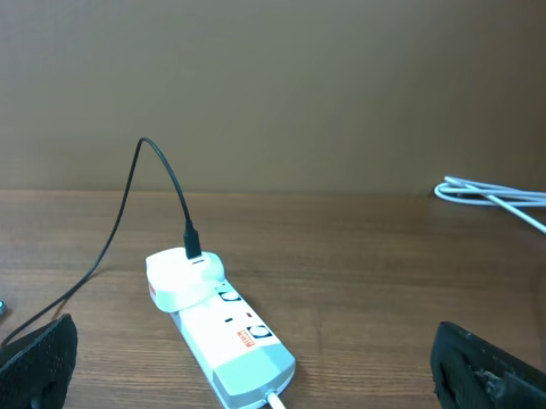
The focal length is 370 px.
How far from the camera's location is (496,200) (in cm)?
61.0

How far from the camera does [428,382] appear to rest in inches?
12.06

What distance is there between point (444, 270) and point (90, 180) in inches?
22.38

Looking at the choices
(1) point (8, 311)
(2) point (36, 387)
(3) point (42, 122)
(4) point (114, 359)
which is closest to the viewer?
(2) point (36, 387)

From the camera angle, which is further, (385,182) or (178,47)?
(385,182)

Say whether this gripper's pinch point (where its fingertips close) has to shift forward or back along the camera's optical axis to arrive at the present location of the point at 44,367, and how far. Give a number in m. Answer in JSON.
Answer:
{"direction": "back", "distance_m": 0.017}

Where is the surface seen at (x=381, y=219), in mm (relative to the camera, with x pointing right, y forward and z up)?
(163, 564, -23)

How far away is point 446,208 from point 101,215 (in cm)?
54.5

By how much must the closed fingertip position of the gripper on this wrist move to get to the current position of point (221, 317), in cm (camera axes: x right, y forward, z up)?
(-4.1, 23.3, -6.6)

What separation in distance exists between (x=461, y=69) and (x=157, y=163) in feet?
1.659

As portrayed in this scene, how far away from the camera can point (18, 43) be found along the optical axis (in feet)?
1.741

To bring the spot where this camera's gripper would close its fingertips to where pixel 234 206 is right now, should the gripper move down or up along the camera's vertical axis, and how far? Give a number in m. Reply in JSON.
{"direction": "up", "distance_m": 0.032}

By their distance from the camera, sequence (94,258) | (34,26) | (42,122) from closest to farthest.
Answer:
(94,258) → (34,26) → (42,122)

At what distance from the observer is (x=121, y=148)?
609 mm

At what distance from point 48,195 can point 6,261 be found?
0.654ft

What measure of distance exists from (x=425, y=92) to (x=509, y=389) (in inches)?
23.29

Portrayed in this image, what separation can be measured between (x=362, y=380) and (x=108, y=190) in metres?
0.522

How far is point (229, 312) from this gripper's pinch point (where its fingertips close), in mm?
249

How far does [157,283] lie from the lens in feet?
1.071

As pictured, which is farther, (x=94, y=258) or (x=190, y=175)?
(x=190, y=175)

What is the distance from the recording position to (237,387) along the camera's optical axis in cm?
26.5

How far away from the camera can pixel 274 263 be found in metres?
0.451

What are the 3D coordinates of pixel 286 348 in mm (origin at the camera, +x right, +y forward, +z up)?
(11, 333, -129)

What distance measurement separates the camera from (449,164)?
0.642 m

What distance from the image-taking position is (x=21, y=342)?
74 mm

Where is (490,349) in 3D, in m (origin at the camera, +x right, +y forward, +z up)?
(0.045, 0.078, -0.030)

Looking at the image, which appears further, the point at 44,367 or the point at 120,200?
the point at 120,200
